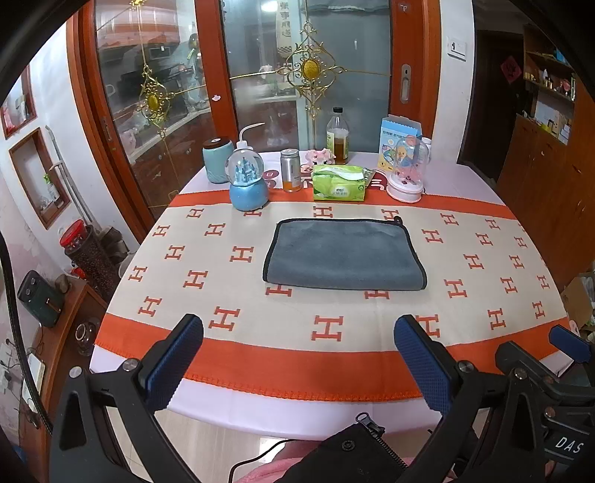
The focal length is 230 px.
What's the camera's distance to the spot at pixel [482, 304]? Around 33.9cm.
Locate a metal can with one point. [290, 169]
Work out how far the grey towel at [343, 254] is from the camera's viewpoint. Approximately 43.9cm.
From where the camera stands, is the spot at pixel [320, 212] or the spot at pixel [318, 291] closer? The spot at pixel [318, 291] is closest.
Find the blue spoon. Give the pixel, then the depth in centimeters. The camera can't see the blue spoon from here.
Along the viewing direction, how far away is the table at [260, 404]? The depth is 27.1cm.
If I'm looking through this camera, how far away is the bottle at [338, 138]? I'd say 66.9cm.
